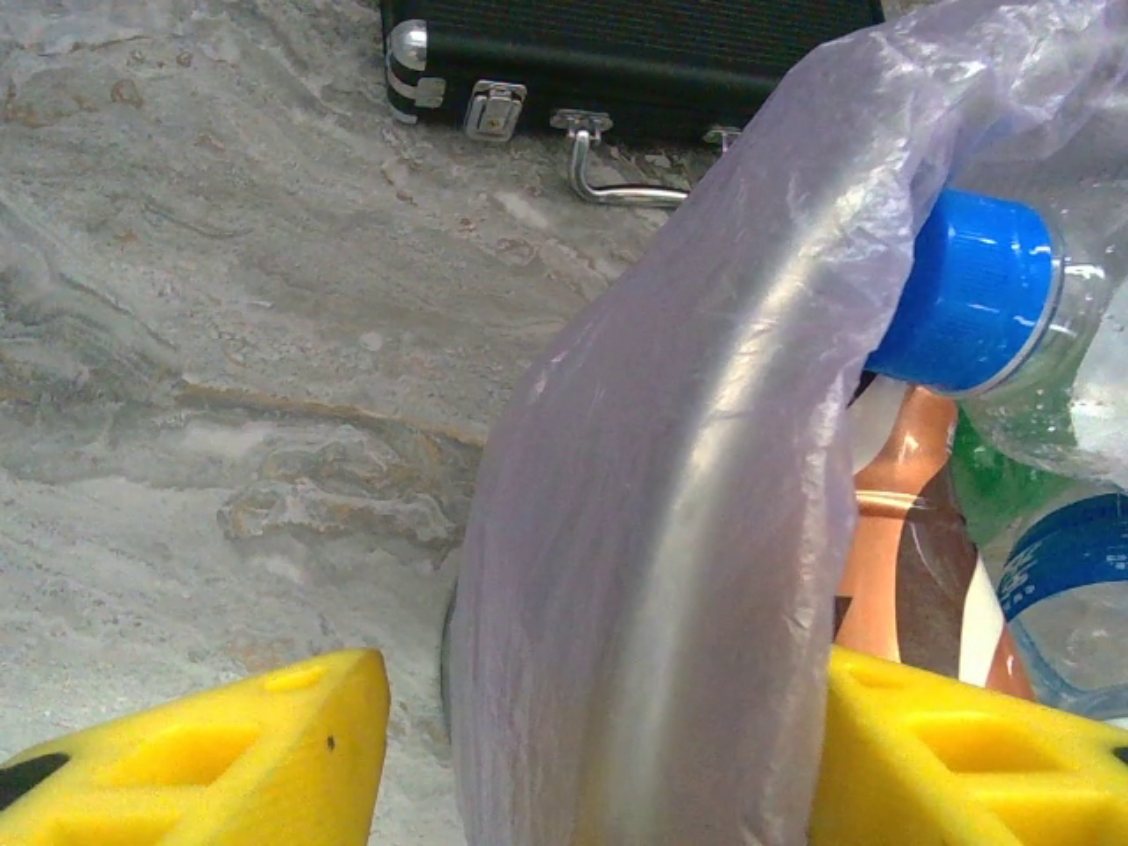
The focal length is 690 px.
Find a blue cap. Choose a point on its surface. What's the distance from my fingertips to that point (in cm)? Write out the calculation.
Where the fingertips would meet: at (582, 684), depth ≈ 9.3 cm
Blue cap: at (977, 295), depth ≈ 9.6 cm
Ahead = object depth - fingertip depth = 9.6 - 9.3 = 0.3 cm
Right of the fingertips ≈ 5.5 cm
Down from the fingertips ≈ -5.3 cm
Straight-line distance = √(ahead² + right² + down²) = √(0.3² + 5.5² + (-5.3)²) = 7.6 cm
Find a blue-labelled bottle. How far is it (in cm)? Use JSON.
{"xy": [1012, 312], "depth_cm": 9.7}
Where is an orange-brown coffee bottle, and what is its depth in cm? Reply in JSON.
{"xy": [913, 603], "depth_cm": 10.4}
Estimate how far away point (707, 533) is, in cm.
6.4
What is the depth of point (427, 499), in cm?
33.6
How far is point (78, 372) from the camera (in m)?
0.301
